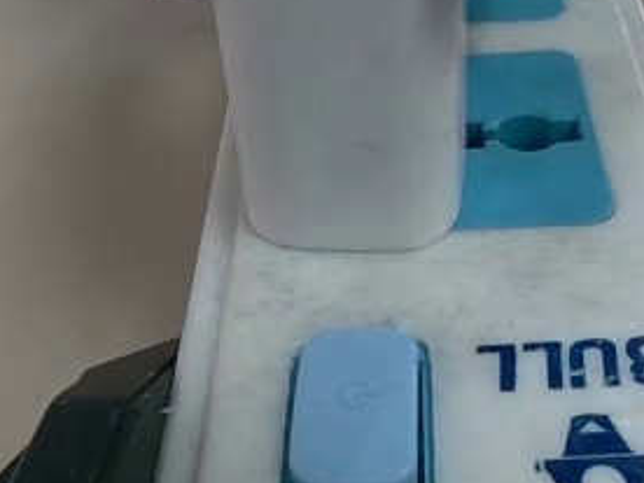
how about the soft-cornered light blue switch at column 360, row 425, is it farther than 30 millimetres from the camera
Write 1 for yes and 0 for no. 1
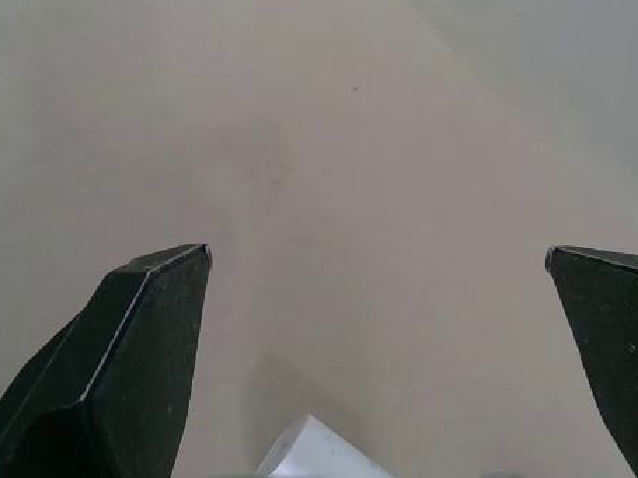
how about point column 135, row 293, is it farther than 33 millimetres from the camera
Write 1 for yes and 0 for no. 1
